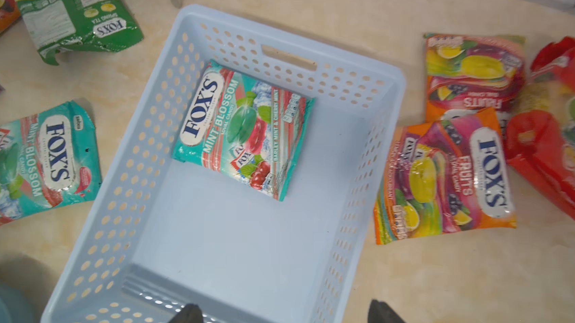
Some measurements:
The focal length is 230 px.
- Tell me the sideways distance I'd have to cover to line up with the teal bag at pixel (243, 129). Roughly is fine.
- 6 cm left.
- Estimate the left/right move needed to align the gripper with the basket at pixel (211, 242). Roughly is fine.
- 10 cm left.
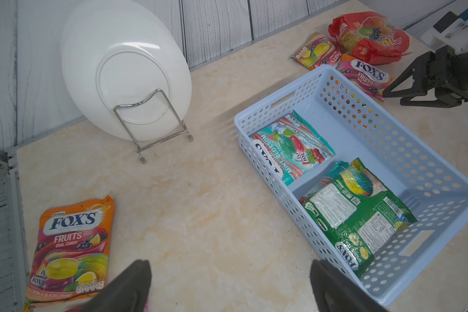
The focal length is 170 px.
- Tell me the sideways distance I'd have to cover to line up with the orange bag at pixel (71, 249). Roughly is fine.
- 26 cm left.
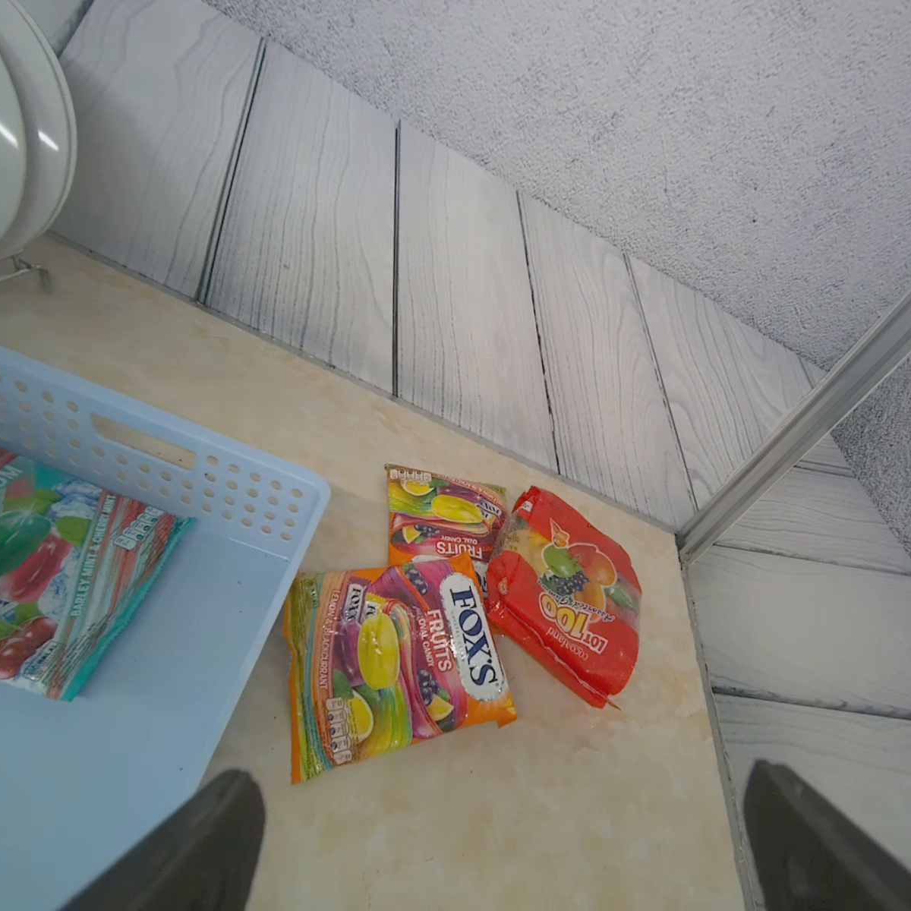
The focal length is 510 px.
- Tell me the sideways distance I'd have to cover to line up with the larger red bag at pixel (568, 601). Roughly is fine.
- 5 cm right.
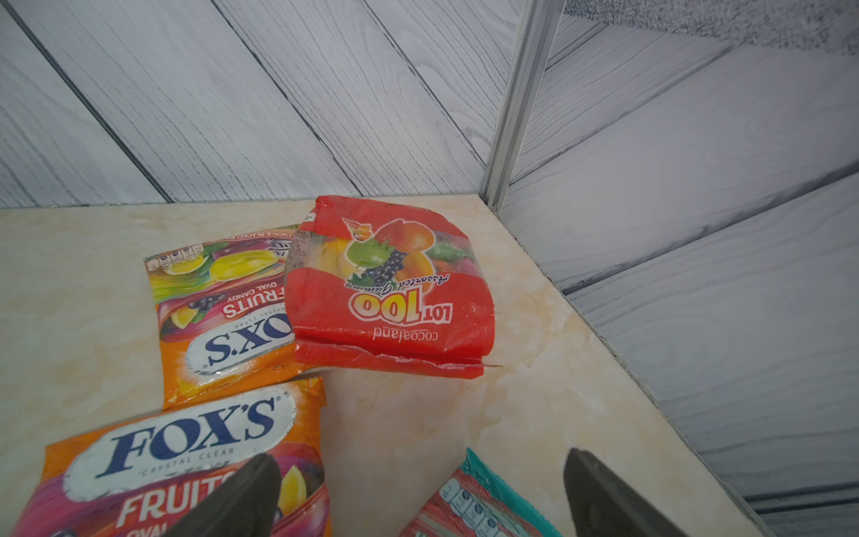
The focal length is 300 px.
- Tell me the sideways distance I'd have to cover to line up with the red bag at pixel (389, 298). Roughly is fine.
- 2 cm left.
